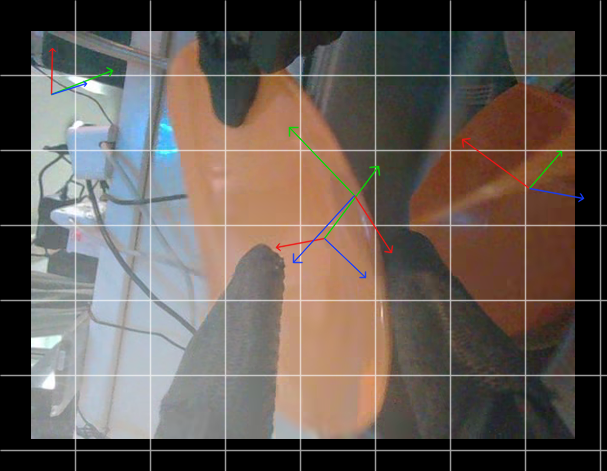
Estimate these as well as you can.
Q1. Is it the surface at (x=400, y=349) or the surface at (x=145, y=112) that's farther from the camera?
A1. The surface at (x=145, y=112) is more distant.

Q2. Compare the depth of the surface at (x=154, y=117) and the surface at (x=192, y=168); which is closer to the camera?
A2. That's the surface at (x=192, y=168).

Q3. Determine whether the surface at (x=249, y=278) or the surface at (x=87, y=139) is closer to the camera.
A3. That's the surface at (x=249, y=278).

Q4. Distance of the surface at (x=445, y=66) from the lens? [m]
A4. Estimated at 0.435 m.

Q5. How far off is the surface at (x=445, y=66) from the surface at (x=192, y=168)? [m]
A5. Estimated: 0.367 m.

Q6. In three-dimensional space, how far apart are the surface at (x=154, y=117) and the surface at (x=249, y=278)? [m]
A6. Looks like 0.444 m.

